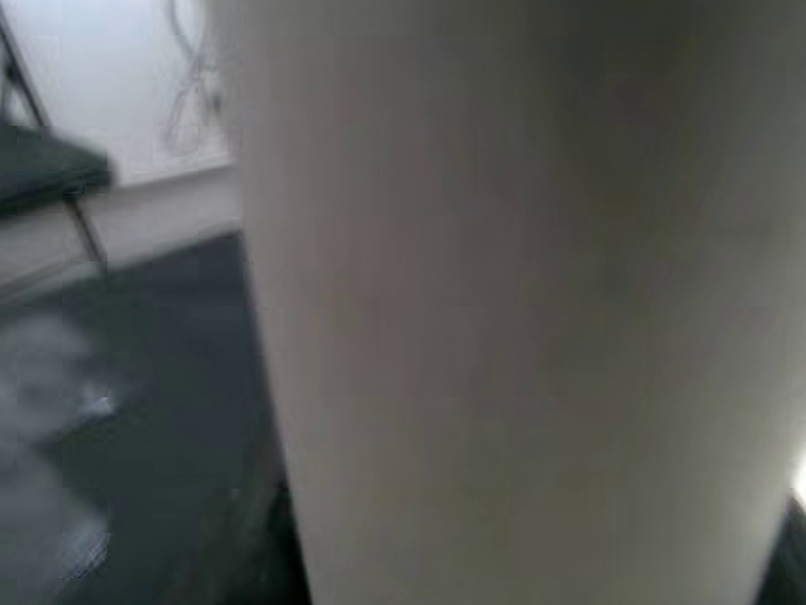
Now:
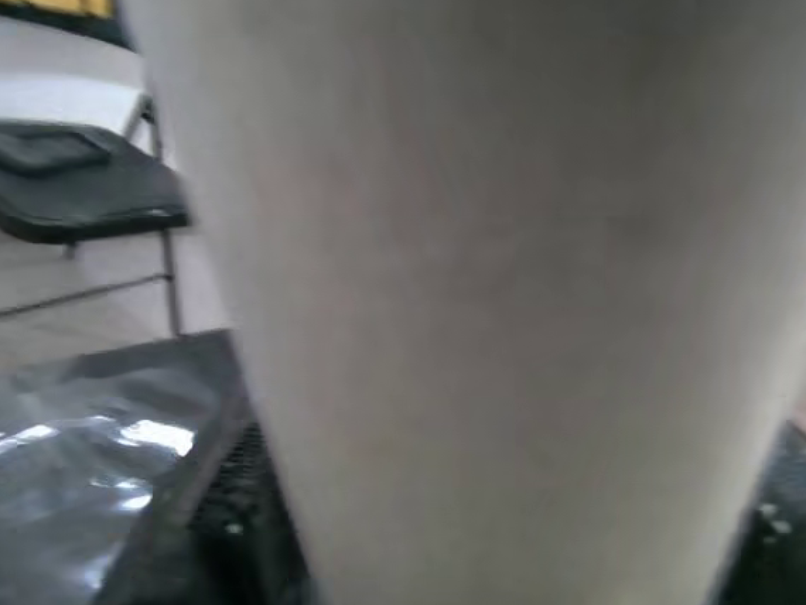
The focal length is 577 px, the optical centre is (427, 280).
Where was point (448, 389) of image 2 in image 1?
out of view
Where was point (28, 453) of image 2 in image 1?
out of view
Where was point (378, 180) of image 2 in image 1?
out of view
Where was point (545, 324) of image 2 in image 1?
out of view
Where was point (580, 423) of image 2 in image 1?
out of view
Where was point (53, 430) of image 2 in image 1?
out of view
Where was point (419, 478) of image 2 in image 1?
out of view
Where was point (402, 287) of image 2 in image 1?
out of view
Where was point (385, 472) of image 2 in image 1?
out of view
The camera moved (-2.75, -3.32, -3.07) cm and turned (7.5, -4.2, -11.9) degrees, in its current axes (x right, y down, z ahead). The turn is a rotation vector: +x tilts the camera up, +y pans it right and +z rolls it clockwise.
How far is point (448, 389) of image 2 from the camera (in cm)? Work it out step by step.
Same point in image 1: out of view, so can't triangulate
Depth ≈ 5.1 cm
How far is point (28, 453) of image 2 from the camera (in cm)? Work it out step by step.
Same point in image 1: out of view, so can't triangulate
Depth ≈ 21.6 cm
